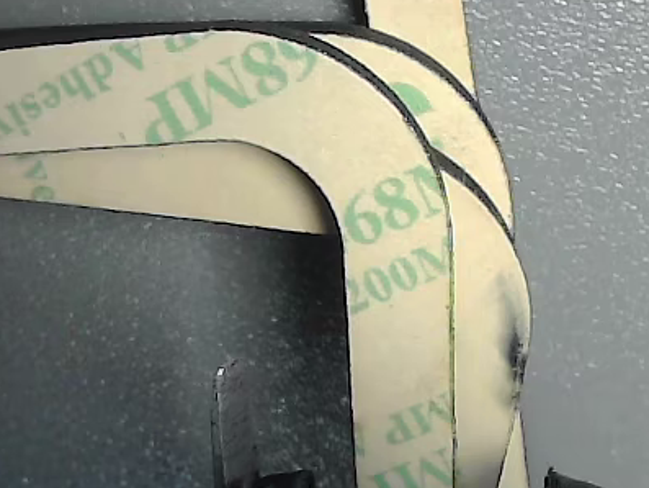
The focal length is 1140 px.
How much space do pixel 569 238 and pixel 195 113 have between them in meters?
0.055

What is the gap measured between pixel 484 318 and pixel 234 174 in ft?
0.105

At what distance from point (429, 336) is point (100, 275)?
49mm

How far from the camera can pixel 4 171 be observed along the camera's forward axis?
0.118 meters

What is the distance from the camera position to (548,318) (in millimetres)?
144

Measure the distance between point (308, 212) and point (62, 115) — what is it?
1.11 inches

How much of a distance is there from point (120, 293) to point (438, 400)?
0.047 meters

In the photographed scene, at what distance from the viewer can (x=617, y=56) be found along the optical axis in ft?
0.426

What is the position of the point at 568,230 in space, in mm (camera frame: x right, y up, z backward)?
(30, 2, -139)

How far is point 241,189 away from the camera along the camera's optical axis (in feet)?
0.387

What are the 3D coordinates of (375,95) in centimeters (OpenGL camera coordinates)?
(0.5, 1.4, -10.7)

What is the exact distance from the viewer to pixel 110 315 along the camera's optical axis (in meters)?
0.147

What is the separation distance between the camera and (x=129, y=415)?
0.153 metres

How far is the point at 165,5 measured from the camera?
5.08 inches

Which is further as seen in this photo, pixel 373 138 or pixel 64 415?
pixel 64 415

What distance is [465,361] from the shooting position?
126 millimetres

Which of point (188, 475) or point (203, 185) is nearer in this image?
point (203, 185)

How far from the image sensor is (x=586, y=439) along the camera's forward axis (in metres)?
0.152

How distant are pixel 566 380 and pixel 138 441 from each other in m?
0.060

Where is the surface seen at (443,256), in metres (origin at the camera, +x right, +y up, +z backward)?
(0.012, -0.001, -0.114)
